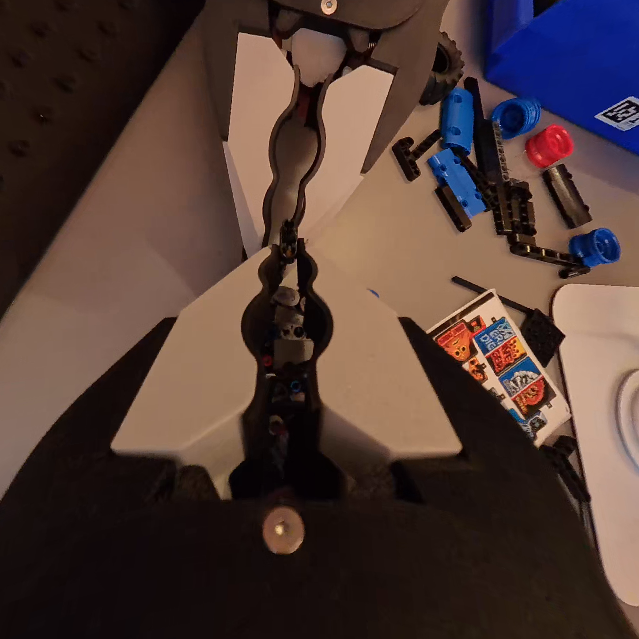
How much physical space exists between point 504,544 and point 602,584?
0.47 inches

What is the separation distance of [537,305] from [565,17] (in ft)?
0.681

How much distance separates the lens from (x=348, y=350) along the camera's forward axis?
0.087 m

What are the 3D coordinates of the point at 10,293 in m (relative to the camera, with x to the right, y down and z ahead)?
(-0.148, -0.014, 0.156)

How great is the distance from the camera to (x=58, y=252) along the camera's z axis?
0.170 meters

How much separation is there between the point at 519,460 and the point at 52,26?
266mm

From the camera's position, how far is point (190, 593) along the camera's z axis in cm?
4.6

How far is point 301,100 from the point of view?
7.61 inches

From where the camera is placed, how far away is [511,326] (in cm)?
27.9

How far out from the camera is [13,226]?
5.91 inches

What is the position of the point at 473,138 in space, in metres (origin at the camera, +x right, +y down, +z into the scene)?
(0.128, -0.156, 0.298)

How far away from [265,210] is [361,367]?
10.2cm

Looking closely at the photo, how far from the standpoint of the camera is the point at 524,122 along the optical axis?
28.8 centimetres

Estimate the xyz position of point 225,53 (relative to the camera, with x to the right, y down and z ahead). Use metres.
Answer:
(-0.037, -0.106, 0.127)

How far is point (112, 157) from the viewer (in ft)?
0.605

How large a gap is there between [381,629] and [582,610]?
2.7 centimetres

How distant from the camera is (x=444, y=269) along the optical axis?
268mm

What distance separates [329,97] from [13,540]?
0.519ft
